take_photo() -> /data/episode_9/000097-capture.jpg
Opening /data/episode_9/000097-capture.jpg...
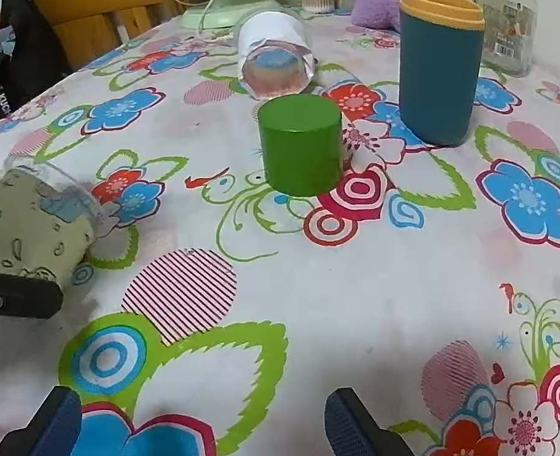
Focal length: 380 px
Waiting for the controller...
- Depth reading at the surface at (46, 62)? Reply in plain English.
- Around 34.9 inches.
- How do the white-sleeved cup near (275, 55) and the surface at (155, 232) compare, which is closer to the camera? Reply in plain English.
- The nearer one is the surface at (155, 232).
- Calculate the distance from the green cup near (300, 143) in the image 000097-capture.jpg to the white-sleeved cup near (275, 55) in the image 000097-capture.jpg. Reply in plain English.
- Somewhere around 5.3 inches.
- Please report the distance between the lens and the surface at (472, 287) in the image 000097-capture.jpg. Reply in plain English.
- Around 7.1 inches.
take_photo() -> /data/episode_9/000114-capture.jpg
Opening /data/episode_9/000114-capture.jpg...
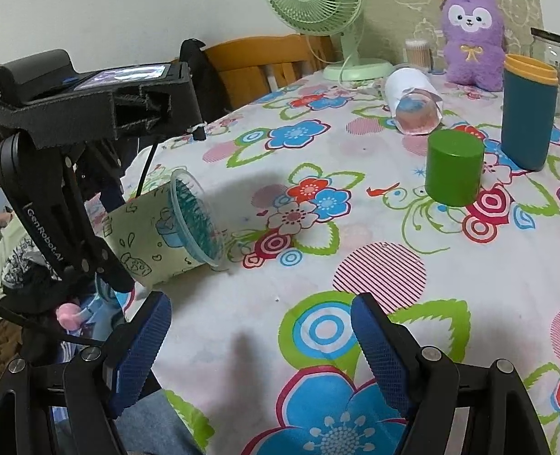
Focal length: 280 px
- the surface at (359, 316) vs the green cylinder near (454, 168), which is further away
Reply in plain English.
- the green cylinder near (454, 168)
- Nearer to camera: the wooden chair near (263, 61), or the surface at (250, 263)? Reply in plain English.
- The surface at (250, 263).
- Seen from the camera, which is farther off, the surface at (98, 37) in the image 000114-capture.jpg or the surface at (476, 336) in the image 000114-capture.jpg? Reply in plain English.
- The surface at (98, 37) in the image 000114-capture.jpg sits farther back.
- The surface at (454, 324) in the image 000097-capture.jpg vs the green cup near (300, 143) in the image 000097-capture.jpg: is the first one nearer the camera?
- yes
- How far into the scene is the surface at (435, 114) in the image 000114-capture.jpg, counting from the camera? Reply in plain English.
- Depth: 10.8 inches.
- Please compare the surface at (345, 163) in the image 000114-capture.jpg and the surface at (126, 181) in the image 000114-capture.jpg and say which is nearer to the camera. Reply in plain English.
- The surface at (345, 163) in the image 000114-capture.jpg sits closer.
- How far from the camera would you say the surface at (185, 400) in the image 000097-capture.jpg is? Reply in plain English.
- Maybe 5.8 inches.
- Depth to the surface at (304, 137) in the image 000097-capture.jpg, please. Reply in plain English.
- Roughly 8.2 inches.
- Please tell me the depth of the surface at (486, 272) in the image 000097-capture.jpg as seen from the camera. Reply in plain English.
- I'd estimate 7.4 inches.
